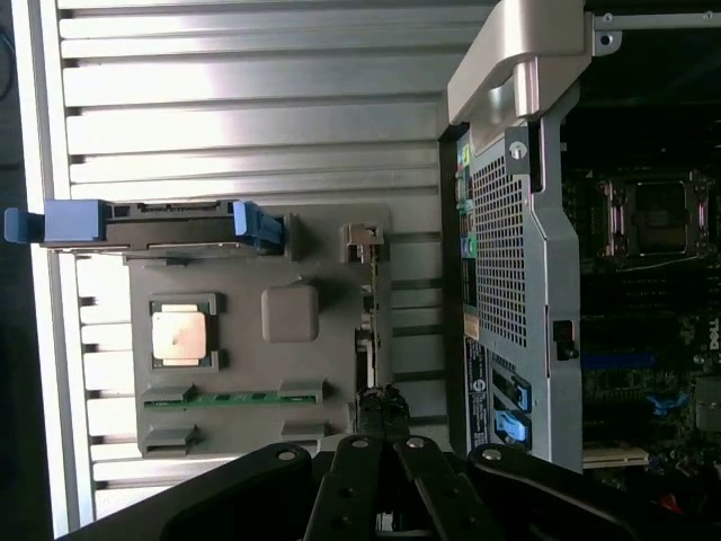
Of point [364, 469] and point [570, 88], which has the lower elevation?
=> point [570, 88]
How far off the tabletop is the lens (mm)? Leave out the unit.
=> 377
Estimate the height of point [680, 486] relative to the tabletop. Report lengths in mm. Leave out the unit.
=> 27
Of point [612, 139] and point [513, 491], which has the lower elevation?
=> point [612, 139]
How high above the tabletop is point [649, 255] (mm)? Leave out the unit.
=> 19
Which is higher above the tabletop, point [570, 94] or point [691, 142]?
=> point [570, 94]
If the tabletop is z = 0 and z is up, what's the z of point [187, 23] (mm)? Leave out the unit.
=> 0
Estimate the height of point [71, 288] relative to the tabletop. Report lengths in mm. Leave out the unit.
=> 0
